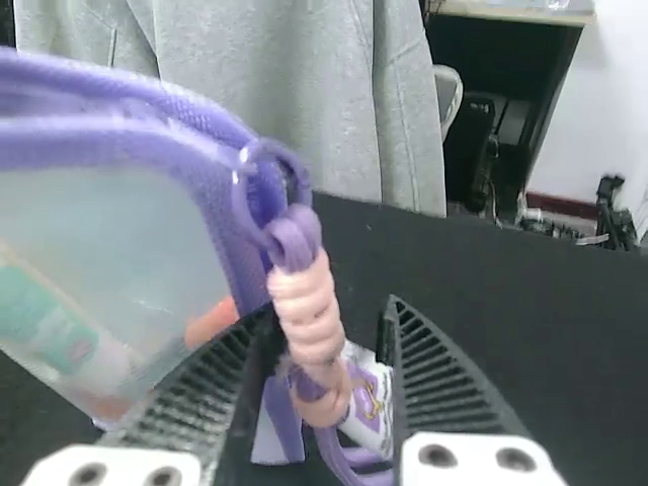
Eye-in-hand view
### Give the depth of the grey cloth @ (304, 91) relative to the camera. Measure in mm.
510 millimeters, roughly.

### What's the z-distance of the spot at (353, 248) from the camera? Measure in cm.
It's 36.2 centimeters away.

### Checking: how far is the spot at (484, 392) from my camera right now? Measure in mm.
Around 94 millimeters.

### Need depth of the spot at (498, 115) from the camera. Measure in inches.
Roughly 63.8 inches.

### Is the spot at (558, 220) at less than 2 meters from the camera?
Yes.

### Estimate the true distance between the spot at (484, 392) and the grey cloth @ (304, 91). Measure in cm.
My estimate is 46.2 centimeters.

